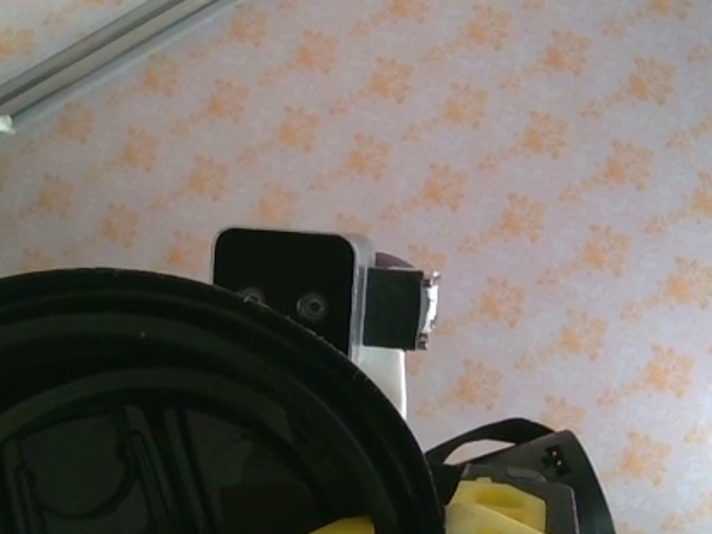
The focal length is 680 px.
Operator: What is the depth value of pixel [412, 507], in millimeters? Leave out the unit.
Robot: 82
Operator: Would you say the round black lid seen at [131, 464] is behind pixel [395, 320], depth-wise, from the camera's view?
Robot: Nope
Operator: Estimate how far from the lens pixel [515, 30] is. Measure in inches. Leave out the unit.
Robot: 29.3
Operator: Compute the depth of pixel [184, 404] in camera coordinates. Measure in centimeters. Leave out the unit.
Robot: 9.8
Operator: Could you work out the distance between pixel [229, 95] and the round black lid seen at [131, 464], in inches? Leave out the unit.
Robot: 30.2
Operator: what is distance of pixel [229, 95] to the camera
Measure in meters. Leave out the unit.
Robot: 0.819
